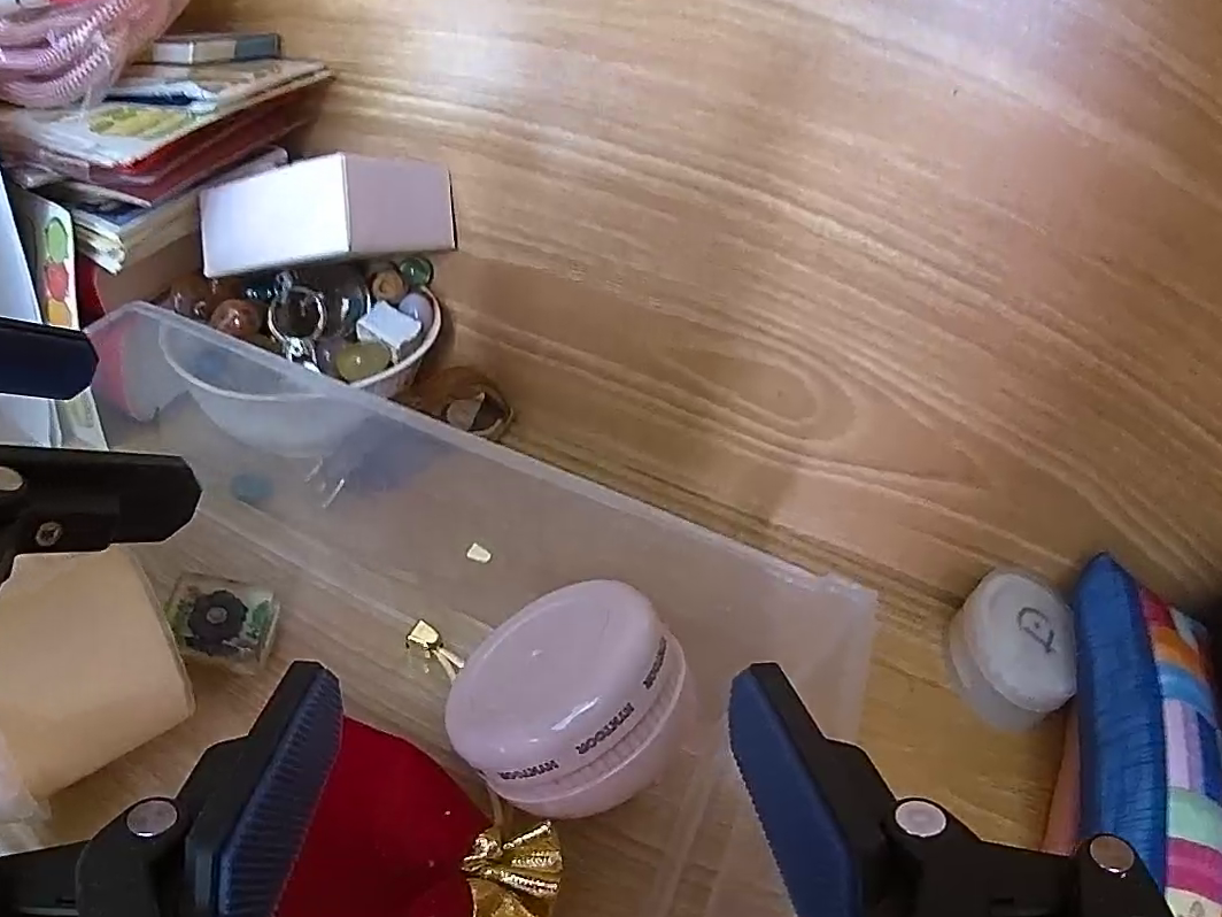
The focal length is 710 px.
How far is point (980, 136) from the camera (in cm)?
17.3
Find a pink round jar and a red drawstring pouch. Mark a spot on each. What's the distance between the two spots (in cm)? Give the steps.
Pink round jar: pixel (566, 715), depth ≈ 15.4 cm
Red drawstring pouch: pixel (371, 864), depth ≈ 14.8 cm
Gap in the image plane ≈ 5.9 cm
Depth gap = 15.4 − 14.8 = 0.6 cm
Straight-line distance = √(gap in the image plane² + depth gap²) = √(5.9² + 0.6²) = 5.9 cm
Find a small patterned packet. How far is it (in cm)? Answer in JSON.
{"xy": [222, 616], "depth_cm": 20.3}
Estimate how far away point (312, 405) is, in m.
0.206
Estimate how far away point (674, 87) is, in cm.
20.9
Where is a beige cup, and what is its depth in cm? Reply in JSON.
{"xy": [72, 678], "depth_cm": 13.9}
